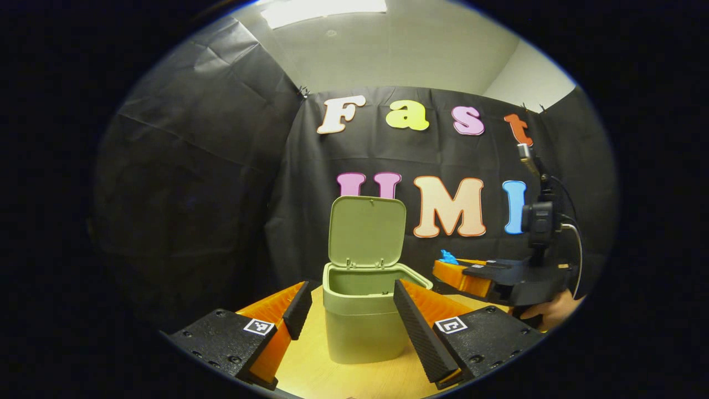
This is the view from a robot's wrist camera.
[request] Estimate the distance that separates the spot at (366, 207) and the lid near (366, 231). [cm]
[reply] Just about 6.7 cm.
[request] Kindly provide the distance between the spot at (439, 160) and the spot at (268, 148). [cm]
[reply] The distance is about 79.8 cm.
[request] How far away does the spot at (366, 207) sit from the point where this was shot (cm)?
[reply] Roughly 41.1 cm.
